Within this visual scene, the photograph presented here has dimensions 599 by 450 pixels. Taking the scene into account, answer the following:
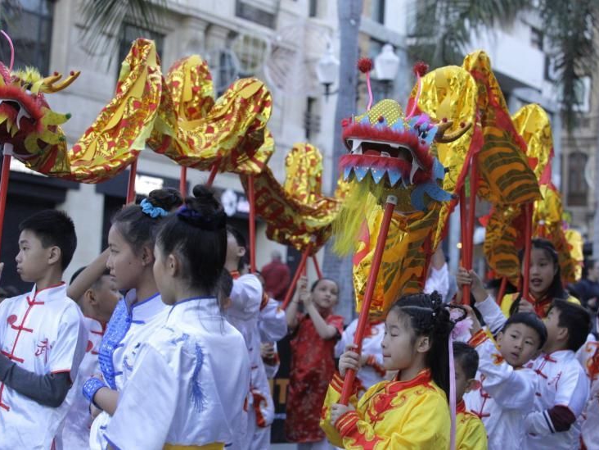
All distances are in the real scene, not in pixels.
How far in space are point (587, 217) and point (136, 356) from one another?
3489 cm

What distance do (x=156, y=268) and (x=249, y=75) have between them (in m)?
14.4

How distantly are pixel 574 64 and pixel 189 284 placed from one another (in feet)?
40.1

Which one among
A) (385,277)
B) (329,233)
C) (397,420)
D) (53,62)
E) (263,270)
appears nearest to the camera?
(397,420)

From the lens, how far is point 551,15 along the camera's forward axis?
537 inches

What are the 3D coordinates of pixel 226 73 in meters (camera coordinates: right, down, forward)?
(-1.23, -2.55, 16.80)

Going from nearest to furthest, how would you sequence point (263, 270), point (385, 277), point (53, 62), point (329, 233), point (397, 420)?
point (397, 420) < point (385, 277) < point (329, 233) < point (263, 270) < point (53, 62)

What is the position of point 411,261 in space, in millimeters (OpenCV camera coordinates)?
(528, 174, 4718)

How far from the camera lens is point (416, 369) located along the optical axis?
385cm

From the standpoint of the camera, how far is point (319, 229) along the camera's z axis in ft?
22.8

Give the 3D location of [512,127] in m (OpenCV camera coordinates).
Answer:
(1.17, -0.53, 5.48)

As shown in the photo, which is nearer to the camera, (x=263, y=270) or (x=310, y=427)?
(x=310, y=427)

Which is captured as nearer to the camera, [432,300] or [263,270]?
[432,300]

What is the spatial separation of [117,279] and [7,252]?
984 cm

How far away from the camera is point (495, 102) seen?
17.6ft

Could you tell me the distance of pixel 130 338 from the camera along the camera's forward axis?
3.31 m

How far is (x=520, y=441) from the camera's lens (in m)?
5.30

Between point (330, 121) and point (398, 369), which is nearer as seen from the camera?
point (398, 369)

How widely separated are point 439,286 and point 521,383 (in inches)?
49.6

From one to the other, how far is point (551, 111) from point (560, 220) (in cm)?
2075

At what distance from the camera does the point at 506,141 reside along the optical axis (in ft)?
17.7

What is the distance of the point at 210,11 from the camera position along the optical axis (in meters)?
16.9

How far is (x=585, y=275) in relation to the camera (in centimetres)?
1297
